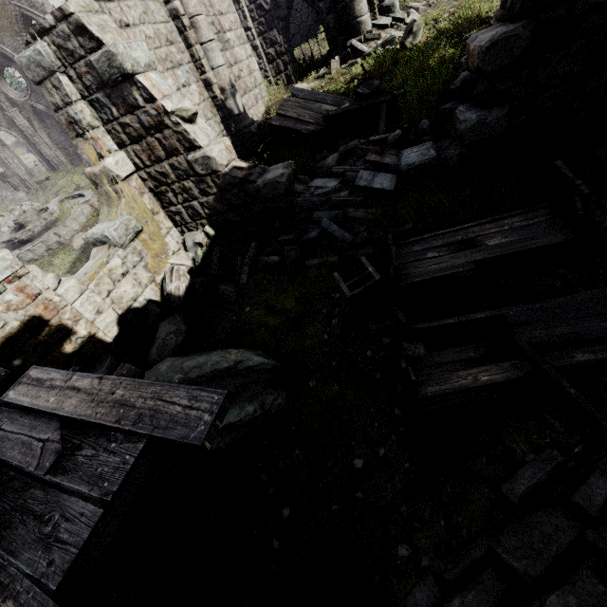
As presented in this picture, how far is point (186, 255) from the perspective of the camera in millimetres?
7633

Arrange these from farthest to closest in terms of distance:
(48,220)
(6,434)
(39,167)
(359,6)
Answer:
(39,167) > (48,220) > (359,6) > (6,434)

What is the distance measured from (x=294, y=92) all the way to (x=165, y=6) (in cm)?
398

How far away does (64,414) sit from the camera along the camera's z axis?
2396mm

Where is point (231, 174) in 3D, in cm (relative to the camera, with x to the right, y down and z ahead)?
(-151, -270, 638)

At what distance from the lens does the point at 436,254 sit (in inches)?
176

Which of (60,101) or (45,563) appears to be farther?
(60,101)

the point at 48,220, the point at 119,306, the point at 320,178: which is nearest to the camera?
the point at 119,306

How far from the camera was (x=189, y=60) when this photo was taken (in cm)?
892

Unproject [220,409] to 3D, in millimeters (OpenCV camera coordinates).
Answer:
(-544, 693, 1990)

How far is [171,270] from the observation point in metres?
6.49

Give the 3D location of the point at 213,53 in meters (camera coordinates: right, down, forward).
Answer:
(-2.71, -7.56, 9.18)

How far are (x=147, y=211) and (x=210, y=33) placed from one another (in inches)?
248

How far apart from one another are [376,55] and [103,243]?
11018 millimetres

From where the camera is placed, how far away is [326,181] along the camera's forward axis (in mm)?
6355

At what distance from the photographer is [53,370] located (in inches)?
114

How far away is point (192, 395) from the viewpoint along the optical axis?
83.7 inches

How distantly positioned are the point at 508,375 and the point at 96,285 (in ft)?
21.6

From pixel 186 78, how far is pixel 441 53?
287 inches

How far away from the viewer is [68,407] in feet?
8.04

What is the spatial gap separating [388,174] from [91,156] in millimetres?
5906

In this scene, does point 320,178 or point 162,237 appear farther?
point 162,237

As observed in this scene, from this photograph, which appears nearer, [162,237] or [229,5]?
[162,237]
